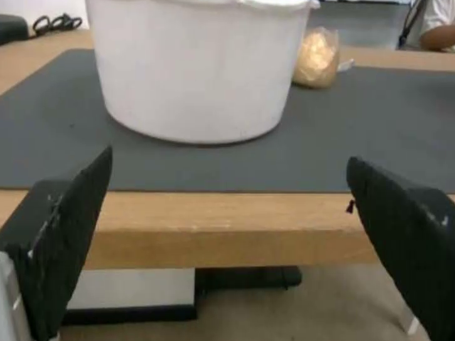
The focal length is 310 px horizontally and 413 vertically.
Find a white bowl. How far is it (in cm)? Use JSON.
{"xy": [196, 60], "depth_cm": 24.2}
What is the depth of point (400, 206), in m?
0.094
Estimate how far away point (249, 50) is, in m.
0.250
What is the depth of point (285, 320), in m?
1.135
